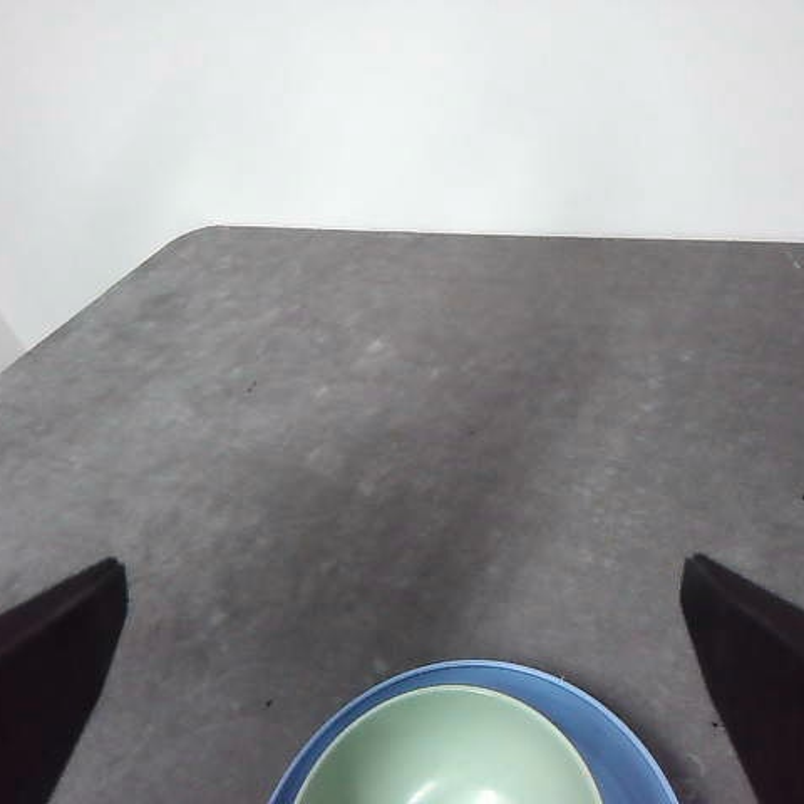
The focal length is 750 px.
* **the bowl @ (444, 754) depth (metres):** 0.383
* **sideways alignment to the bowl @ (444, 754) (metres):** 0.020 right
